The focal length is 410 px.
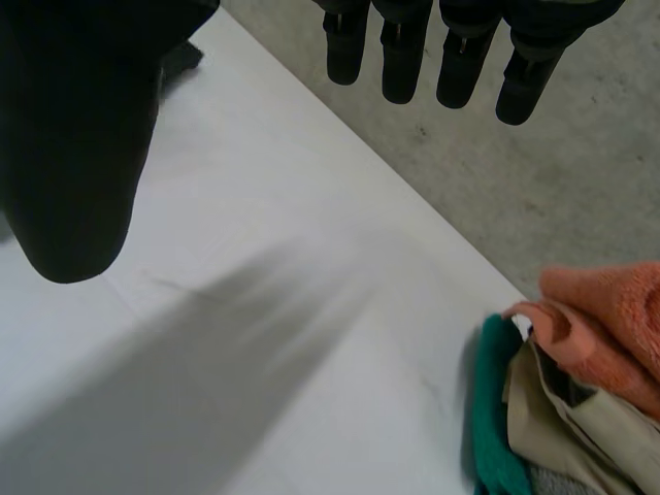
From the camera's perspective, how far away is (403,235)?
20.44 inches

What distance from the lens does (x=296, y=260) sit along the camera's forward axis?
347mm

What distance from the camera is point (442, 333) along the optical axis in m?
0.408

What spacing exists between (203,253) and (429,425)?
0.705 feet

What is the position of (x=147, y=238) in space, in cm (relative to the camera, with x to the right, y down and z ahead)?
(-11.9, -0.4, 27.0)

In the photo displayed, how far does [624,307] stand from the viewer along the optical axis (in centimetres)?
24.4

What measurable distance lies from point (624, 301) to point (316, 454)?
0.210 metres

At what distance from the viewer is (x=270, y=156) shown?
1.458ft

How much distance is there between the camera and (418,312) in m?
0.406

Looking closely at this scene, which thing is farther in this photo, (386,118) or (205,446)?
(386,118)

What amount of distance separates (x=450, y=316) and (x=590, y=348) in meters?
0.199

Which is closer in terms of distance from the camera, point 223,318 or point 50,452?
point 50,452

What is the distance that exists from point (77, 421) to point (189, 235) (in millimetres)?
139

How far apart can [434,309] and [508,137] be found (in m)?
0.317

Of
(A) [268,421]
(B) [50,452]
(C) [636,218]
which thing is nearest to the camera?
(B) [50,452]

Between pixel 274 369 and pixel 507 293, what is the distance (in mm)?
460

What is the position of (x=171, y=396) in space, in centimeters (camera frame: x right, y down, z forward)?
(-8.3, 8.2, 21.7)

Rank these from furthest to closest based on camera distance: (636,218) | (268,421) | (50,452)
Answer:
(636,218) > (268,421) > (50,452)

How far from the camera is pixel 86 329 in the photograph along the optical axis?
21.3 centimetres

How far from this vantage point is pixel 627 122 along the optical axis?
522 mm

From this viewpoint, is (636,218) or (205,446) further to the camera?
(636,218)

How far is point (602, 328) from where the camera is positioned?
256 millimetres

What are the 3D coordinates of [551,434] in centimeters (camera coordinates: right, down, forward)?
(14.7, 12.5, 26.4)
